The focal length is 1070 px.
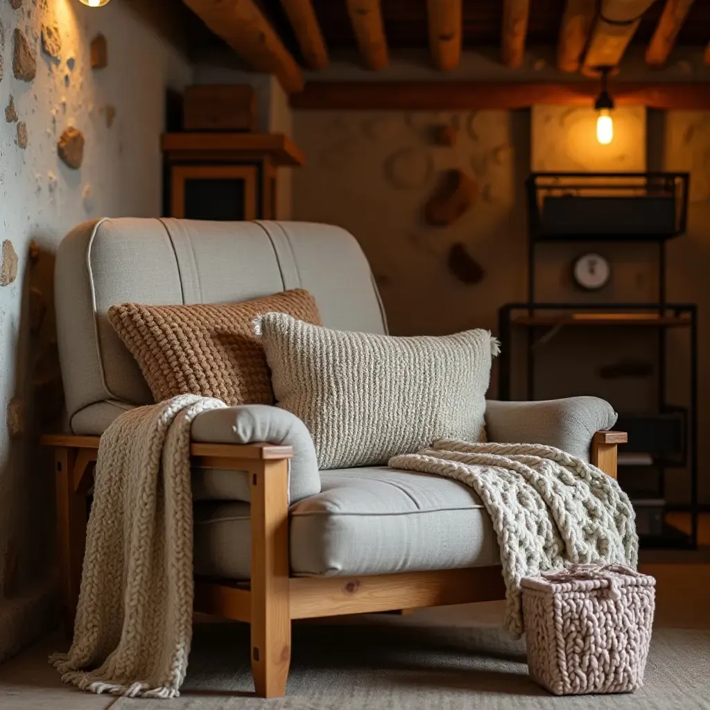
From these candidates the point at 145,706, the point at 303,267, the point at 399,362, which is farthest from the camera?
the point at 303,267

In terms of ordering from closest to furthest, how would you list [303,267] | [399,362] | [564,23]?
[399,362] → [303,267] → [564,23]

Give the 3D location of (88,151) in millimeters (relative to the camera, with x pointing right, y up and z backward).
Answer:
(-754, 576, -3020)

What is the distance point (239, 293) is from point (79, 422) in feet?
1.73

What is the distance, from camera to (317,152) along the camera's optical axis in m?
4.76

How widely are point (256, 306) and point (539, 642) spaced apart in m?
1.03

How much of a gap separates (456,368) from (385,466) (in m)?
0.28

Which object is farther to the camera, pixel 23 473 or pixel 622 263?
pixel 622 263

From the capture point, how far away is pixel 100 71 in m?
3.12

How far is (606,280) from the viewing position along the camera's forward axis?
4.66 m

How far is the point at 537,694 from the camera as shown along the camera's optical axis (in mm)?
2027

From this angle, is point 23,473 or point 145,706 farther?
point 23,473

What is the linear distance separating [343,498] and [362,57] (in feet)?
10.5

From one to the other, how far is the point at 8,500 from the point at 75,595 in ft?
0.90

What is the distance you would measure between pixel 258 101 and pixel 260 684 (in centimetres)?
278

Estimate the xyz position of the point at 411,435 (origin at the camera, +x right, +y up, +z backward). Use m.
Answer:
(0.13, -0.18, -2.41)

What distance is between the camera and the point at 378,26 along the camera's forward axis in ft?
13.3

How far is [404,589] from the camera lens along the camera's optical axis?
2.08 m

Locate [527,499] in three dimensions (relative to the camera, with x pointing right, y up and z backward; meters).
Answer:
(0.34, -0.29, -2.12)

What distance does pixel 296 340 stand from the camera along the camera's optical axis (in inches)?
92.3

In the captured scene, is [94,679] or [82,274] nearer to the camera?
[94,679]

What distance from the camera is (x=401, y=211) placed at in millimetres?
4742

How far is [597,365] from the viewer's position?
470 centimetres
